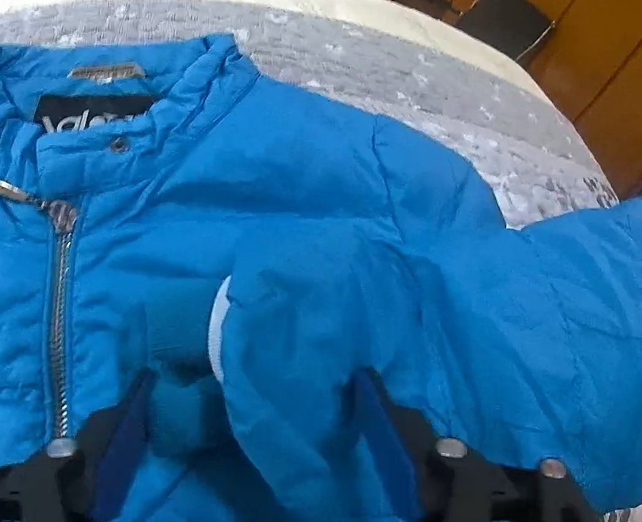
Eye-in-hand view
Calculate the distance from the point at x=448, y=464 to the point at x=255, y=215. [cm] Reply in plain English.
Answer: 12.8 centimetres
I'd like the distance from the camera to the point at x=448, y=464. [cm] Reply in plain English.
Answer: It's 7.0 centimetres away.
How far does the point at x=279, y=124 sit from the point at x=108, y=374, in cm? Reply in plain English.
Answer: ~14.5 centimetres
